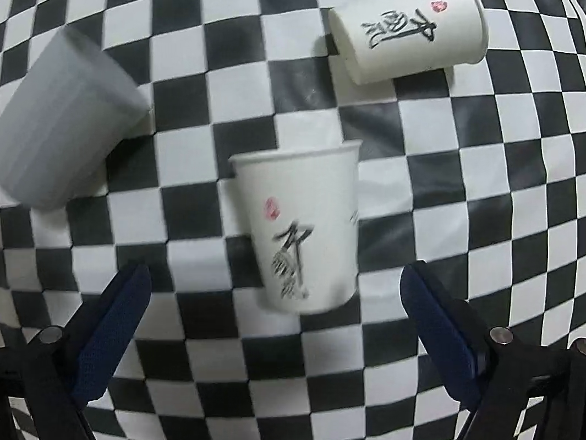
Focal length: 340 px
Distance of the checkered tablecloth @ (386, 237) from the lens, in m? No need to be exact.
=> Roughly 0.23 m
how wide would u say the white printed cup is
Give it in m. No need to be exact.
=> Roughly 0.06 m
The checkered tablecloth and the white printed cup @ (298, 221): distance, in m? No need to be exact.
=> Roughly 0.09 m
